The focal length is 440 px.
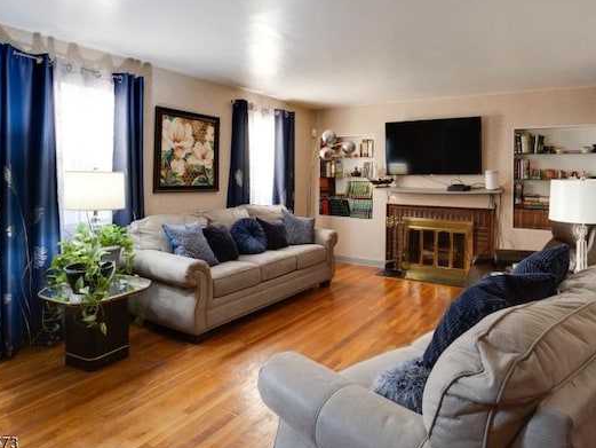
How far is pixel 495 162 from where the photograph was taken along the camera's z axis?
207 inches

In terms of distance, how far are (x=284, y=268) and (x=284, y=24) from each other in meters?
2.21

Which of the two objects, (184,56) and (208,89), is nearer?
(184,56)

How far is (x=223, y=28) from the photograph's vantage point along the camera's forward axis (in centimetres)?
315

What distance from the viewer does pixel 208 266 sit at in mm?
3634

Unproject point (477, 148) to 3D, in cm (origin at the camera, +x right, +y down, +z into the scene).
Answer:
(224, -94, 531)

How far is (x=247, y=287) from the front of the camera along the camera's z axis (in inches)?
151

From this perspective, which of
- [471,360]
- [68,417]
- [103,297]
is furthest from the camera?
[103,297]

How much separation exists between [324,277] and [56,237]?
2668mm

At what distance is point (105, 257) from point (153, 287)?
0.56 meters

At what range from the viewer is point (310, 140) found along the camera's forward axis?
6.70 meters

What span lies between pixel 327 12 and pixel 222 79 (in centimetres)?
224

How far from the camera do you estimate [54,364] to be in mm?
3072

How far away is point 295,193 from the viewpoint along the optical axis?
643 cm

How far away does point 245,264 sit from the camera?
3.92 m

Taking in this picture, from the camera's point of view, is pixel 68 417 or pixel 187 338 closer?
pixel 68 417

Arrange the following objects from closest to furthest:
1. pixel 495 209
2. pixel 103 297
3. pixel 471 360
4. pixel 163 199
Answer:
pixel 471 360 → pixel 103 297 → pixel 163 199 → pixel 495 209

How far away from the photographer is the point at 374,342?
3.42 meters

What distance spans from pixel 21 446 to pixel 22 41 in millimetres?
2776

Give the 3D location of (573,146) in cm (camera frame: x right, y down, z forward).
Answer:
(324, -91, 495)

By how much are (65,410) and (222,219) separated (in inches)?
94.7

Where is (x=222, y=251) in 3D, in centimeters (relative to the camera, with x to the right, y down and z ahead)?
(-69, 25, 404)

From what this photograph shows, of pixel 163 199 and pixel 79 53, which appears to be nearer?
pixel 79 53
